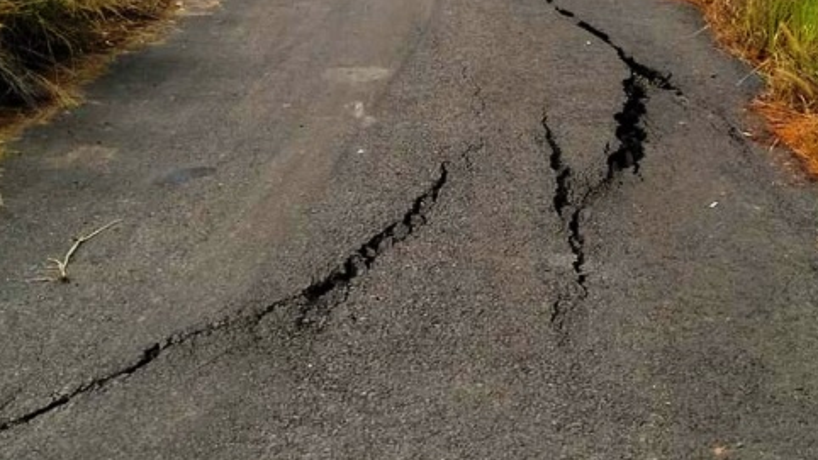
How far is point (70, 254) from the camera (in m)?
3.35
